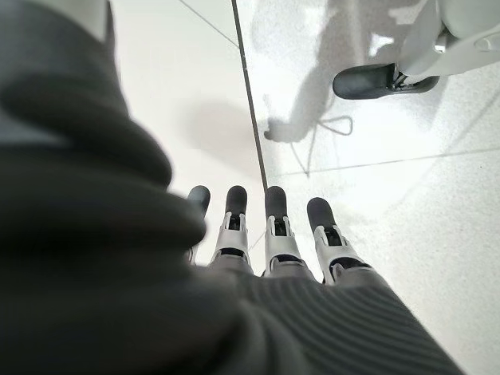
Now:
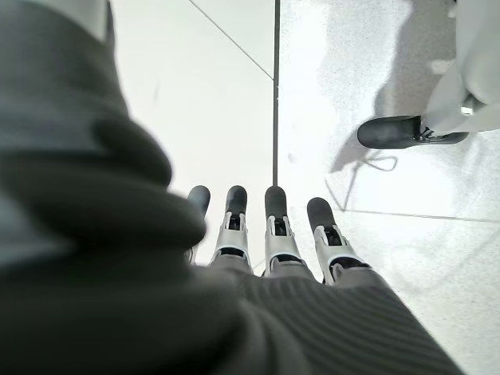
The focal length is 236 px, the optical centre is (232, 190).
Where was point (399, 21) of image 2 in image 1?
out of view
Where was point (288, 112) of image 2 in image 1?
[259, 80]
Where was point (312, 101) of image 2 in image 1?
[282, 65]
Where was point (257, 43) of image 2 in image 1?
[216, 9]
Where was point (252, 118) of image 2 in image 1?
[226, 92]
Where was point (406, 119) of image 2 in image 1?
[379, 67]
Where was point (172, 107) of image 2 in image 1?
[145, 92]
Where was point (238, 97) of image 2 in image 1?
[208, 72]
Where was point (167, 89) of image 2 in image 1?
[135, 73]
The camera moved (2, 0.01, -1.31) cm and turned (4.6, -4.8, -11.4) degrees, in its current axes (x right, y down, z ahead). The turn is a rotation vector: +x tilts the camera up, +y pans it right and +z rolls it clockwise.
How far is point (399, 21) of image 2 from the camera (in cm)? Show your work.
Same point in image 1: out of view, so can't triangulate
Depth by eye ≈ 47.1 cm
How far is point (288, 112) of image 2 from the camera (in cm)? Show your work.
Same point in image 1: (259, 80)
Lens distortion: small
Without the rotation = (259, 80) rotated by (-4.6, 4.8, 11.4) degrees = (297, 110)
Parallax in x = 297 − 288 = 9 px, too small to triangulate
Depth by eye ≈ 58.6 cm
